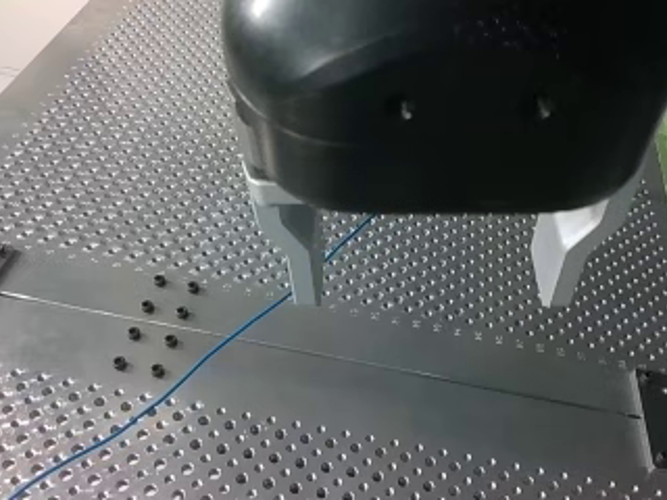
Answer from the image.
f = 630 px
how far away is the perforated table @ 90,188 from the camera in this shot
Tell me briefly.
Answer: Roughly 659 millimetres from the viewpoint.
Estimate the camera's range to point 184,130. Tell me briefly.
Answer: About 743 millimetres from the camera.
I'd like the distance from the camera to point 265,253. Tell me briefly.
Answer: I'd say 626 millimetres.
If you stretched a string from the perforated table @ 90,188 straight to point 215,265, how long would it be? Tell me briefly.
Answer: The distance is about 160 millimetres.
please estimate depth for point 215,265
Tell me briefly.
Answer: 608 millimetres, roughly.
